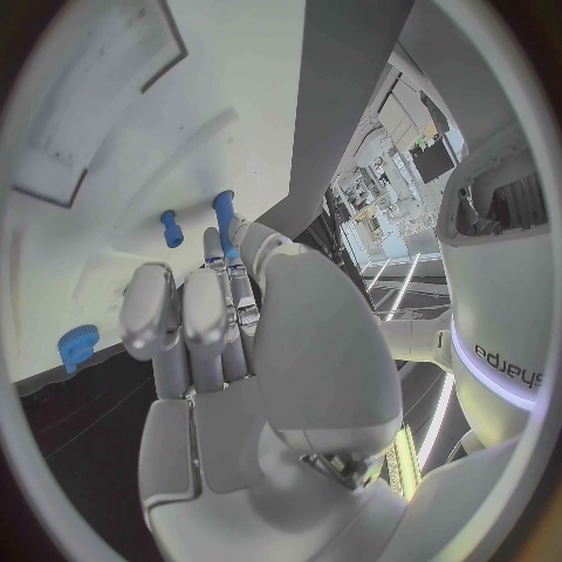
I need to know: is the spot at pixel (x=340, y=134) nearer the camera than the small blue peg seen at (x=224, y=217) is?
no
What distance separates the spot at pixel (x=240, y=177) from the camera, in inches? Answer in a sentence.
In this image, the depth of the spot at pixel (x=240, y=177) is roughly 5.2 inches.
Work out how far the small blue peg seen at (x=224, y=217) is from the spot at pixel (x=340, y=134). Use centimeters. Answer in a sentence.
The distance from the small blue peg seen at (x=224, y=217) to the spot at pixel (x=340, y=134) is 18.3 centimeters.
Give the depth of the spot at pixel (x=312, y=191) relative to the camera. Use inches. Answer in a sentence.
The distance between the lens and the spot at pixel (x=312, y=191) is 11.9 inches.
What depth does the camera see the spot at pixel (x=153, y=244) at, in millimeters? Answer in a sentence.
From where the picture was taken, the spot at pixel (x=153, y=244) is about 112 millimeters away.
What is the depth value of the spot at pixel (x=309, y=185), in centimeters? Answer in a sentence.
The camera is separated from the spot at pixel (x=309, y=185) by 26.5 centimeters.
